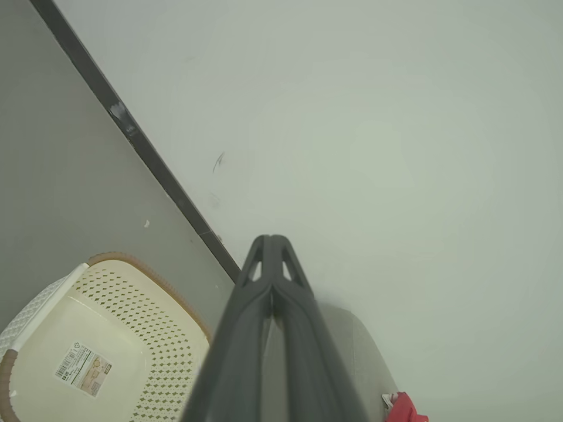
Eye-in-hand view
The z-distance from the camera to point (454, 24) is 41.7 cm.
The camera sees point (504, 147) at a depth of 49.5 cm.
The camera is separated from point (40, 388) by 37.3 cm.
